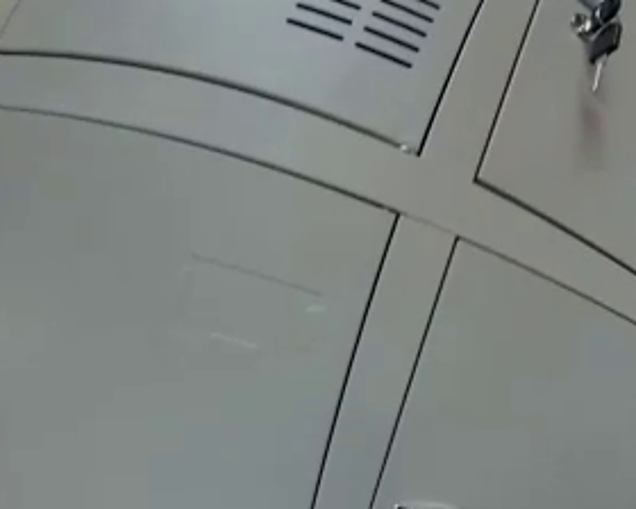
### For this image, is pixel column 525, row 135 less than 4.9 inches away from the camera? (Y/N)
N.

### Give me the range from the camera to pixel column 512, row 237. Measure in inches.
6.3

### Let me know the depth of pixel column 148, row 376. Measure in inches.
6.1

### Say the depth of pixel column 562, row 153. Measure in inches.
6.5

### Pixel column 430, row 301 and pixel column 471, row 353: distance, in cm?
3.5

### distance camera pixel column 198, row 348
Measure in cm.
15.6

